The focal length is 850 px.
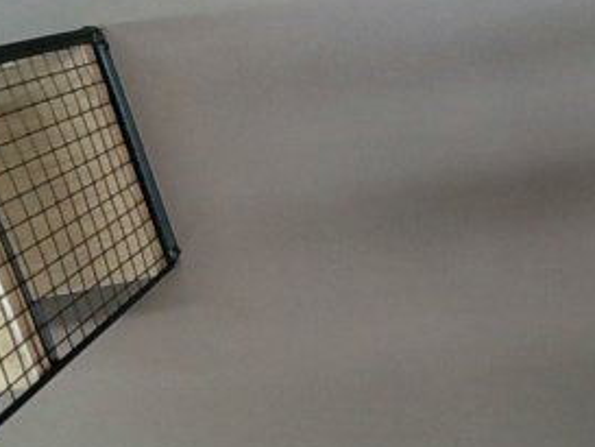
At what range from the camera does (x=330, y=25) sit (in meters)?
0.478

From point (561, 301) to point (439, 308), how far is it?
74mm

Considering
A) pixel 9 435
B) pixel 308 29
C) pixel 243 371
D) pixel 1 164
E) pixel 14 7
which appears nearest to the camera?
pixel 1 164

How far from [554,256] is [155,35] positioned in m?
0.271

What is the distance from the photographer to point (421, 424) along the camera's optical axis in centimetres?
55.2

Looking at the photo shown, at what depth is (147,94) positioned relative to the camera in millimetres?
525

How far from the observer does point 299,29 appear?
0.484 meters

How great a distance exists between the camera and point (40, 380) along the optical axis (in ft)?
1.373

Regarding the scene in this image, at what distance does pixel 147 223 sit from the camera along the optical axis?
54.2cm

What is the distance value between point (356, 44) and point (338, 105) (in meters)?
0.038

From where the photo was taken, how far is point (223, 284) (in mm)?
557

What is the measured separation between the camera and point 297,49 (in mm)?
488

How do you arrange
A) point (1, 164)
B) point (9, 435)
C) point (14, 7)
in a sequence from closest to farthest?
1. point (1, 164)
2. point (14, 7)
3. point (9, 435)

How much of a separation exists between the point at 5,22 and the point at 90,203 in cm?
14.1

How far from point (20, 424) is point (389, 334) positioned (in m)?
0.295

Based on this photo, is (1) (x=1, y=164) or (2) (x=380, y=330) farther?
(2) (x=380, y=330)

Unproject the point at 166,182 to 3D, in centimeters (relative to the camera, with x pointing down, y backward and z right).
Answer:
(-2.7, -54.3, -8.2)

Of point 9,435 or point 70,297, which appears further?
point 9,435

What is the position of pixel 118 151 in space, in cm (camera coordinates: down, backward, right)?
(-4.5, -52.6, -10.9)

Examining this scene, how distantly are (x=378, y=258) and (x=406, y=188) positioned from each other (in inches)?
1.94

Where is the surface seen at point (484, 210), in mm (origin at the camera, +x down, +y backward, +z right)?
(-8, -490, 110)

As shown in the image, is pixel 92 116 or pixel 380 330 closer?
pixel 92 116

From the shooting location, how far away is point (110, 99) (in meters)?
0.526
